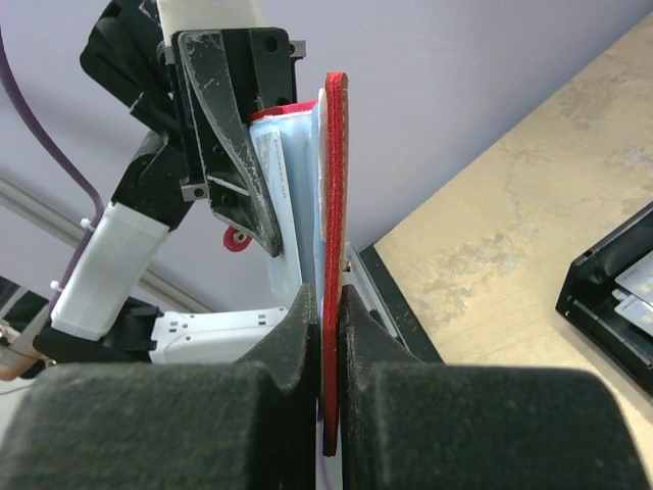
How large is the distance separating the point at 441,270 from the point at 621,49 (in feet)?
1.522

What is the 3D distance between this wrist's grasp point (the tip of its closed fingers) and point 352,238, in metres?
0.654

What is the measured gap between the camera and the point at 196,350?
0.460 m

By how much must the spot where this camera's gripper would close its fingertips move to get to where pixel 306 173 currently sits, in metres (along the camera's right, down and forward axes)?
(-0.010, -0.048, 0.017)

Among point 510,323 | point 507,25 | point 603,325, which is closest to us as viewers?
point 603,325

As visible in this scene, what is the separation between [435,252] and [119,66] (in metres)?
0.506

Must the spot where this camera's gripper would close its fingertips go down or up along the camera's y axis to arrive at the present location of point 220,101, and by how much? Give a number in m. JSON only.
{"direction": "up", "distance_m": 0.093}

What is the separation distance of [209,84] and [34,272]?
2.831 ft

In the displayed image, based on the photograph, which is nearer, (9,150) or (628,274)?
(628,274)

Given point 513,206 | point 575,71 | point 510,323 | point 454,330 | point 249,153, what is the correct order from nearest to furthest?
point 249,153
point 510,323
point 454,330
point 513,206
point 575,71

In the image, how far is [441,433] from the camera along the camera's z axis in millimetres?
31

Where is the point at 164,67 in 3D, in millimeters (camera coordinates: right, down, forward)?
(-115, -125, 271)

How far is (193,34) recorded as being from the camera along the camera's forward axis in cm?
19.9

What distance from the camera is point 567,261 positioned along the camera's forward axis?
1.616 ft

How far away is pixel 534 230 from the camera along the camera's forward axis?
0.551 m

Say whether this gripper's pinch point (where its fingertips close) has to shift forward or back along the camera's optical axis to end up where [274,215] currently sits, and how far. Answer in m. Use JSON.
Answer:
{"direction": "forward", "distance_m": 0.043}

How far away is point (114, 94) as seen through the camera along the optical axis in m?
0.294

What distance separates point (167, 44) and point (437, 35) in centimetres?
53.4

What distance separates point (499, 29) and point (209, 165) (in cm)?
62.0

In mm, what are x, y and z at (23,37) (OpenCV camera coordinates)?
(-398, -274, 510)

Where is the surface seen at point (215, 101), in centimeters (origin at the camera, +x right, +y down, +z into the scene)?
(-6.0, -7.6, 20.5)

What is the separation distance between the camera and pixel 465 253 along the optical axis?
60.7 centimetres

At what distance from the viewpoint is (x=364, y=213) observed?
0.775 m

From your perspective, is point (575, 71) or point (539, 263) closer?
point (539, 263)

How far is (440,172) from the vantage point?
0.759 meters

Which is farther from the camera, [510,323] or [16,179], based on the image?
[16,179]

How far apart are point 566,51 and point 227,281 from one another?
0.745 m
